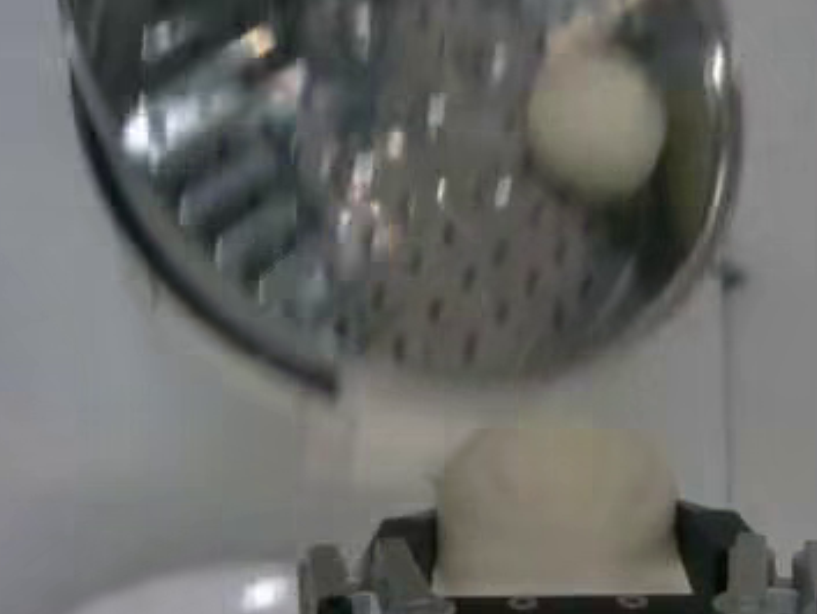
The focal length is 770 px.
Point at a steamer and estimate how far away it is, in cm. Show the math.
Location: (392, 130)
Edge pixels: (86, 154), (741, 154)
Size in pixels = 741 - 86 = 655 px
Real size ~ 28.7 cm
Distance from the camera = focal length * real size / size in pixels = 770 * 28.7 / 655 = 33.7 cm
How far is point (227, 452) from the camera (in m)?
0.450
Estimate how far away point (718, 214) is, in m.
0.358
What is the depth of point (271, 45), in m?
0.353
